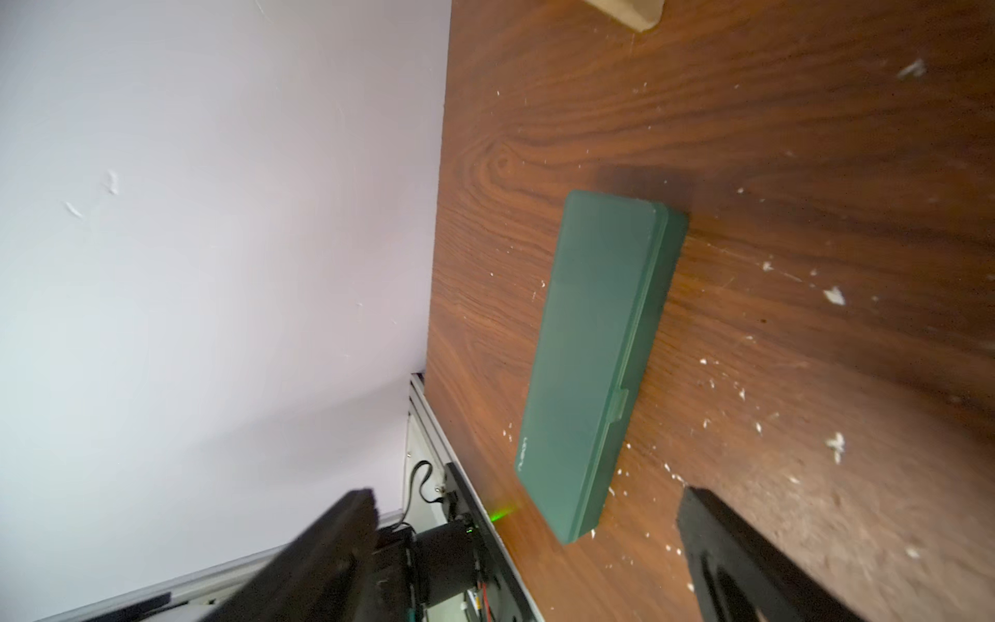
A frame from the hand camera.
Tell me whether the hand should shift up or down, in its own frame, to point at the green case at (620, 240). up
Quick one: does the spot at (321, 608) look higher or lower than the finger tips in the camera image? lower
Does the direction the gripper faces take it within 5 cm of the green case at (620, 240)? no
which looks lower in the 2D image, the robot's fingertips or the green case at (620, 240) the robot's fingertips
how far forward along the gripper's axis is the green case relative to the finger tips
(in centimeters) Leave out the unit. 10.8
